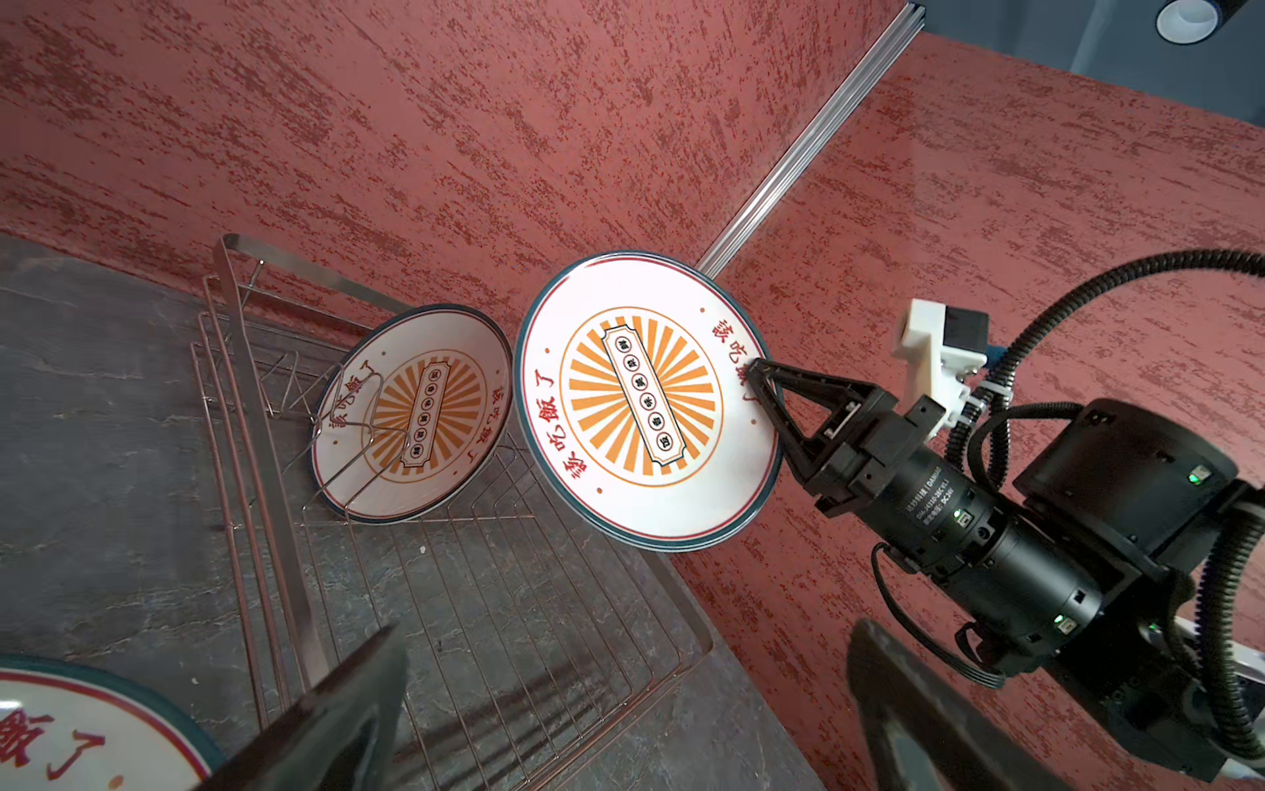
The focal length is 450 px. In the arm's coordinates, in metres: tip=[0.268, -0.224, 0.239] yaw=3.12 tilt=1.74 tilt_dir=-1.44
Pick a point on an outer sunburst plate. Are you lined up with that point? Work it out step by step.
Outer sunburst plate: at (647, 430)
Where the gripper would land if it went straight down: below the image
Error right in the image: about 0.019 m
Error up in the image: about 0.177 m
Image right, in the arm's axes = (cos(yaw), sin(yaw)) = (cos(3.12), sin(3.12)) = (-1.000, 0.022)
Image up, in the arm's axes = (-sin(yaw), cos(yaw)) = (-0.022, -1.000)
Move = error right * image right + error up * image up = 0.019 * (-1.000, 0.022) + 0.177 * (-0.022, -1.000) = (-0.023, -0.177) m
New position = tip + move = (0.268, -0.224) + (-0.023, -0.177) = (0.245, -0.401) m
Distance to move = sqrt((-0.023)^2 + (-0.177)^2) = 0.178 m
Lined up (within 0.02 m)? 0.178 >= 0.02, so no
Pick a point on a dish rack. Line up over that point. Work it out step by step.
Dish rack: at (551, 621)
Where the gripper would land if it went straight down: below the image
Error right in the image: about 0.102 m
Error up in the image: about 0.296 m
Image right, in the arm's axes = (cos(yaw), sin(yaw)) = (cos(3.12), sin(3.12)) = (-1.000, 0.022)
Image up, in the arm's axes = (-sin(yaw), cos(yaw)) = (-0.022, -1.000)
Move = error right * image right + error up * image up = 0.102 * (-1.000, 0.022) + 0.296 * (-0.022, -1.000) = (-0.109, -0.294) m
New position = tip + move = (0.268, -0.224) + (-0.109, -0.294) = (0.159, -0.518) m
Distance to move = sqrt((-0.109)^2 + (-0.294)^2) = 0.314 m
Lined up to begin with (within 0.02 m)? 0.314 >= 0.02, so no
